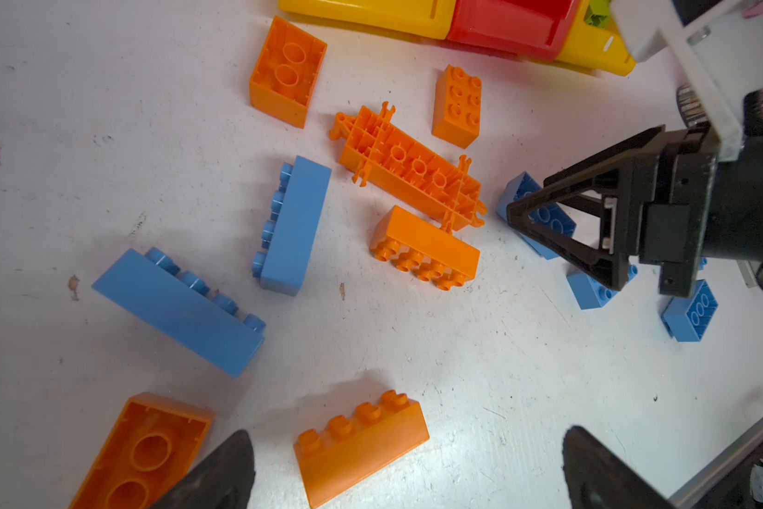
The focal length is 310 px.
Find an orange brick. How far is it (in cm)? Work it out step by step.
Location: (288, 66)
Endpoints: (272, 115), (304, 32)
Apparent size = sqrt((304 - 272)**2 + (115 - 32)**2) = 89 px
Real size ~ 5.2 cm
Distance = focal length * real size / apparent size = 310 * 5.2 / 89 = 18.1 cm
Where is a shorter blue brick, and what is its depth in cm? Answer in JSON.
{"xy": [686, 317], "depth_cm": 30.5}
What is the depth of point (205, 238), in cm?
16.7
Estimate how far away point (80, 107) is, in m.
0.155
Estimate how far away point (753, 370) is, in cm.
38.8
